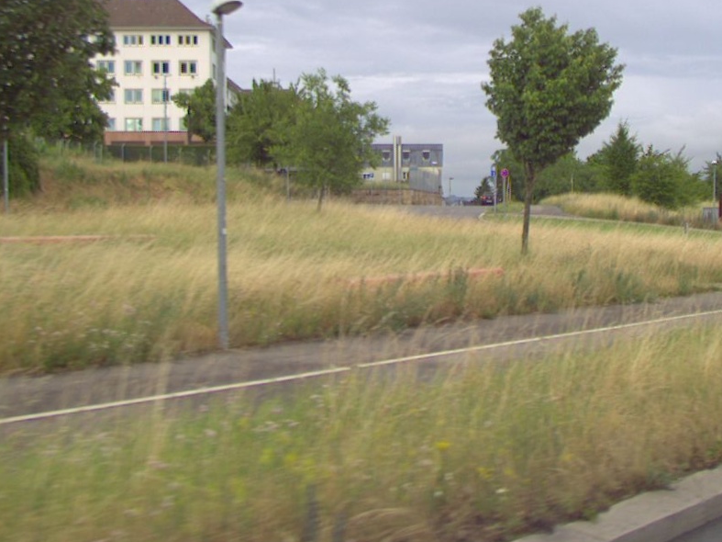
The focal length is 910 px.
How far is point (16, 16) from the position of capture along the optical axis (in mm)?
12455

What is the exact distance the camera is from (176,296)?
12111mm

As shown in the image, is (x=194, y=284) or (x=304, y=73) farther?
(x=304, y=73)

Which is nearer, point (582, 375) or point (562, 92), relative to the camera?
point (582, 375)

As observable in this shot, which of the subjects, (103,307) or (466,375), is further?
(103,307)

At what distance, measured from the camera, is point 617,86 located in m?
21.7

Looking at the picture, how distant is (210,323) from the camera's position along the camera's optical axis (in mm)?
11513

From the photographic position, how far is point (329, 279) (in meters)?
12.5

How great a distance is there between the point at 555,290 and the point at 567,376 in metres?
7.90

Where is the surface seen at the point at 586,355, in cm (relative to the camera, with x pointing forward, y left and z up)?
(829, -207, -75)

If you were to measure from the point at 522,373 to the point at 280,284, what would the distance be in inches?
194

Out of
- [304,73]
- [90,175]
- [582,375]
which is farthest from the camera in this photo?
[90,175]

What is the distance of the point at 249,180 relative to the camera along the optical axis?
59403mm

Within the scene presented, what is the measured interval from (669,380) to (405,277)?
7172 millimetres

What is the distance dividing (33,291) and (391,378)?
528 centimetres

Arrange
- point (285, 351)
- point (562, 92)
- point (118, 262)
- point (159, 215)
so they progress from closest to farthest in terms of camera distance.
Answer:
point (285, 351) < point (118, 262) < point (562, 92) < point (159, 215)

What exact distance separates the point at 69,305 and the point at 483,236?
657 inches

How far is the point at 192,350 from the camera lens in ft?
35.6

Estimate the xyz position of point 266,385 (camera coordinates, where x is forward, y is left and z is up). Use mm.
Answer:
(9118, 932, -1084)

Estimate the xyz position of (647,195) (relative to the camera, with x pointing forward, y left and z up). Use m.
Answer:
(68.49, -21.80, 5.55)

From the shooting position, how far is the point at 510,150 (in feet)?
71.8

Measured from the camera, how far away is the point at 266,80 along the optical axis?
67182 mm

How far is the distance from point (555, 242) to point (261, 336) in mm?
14887
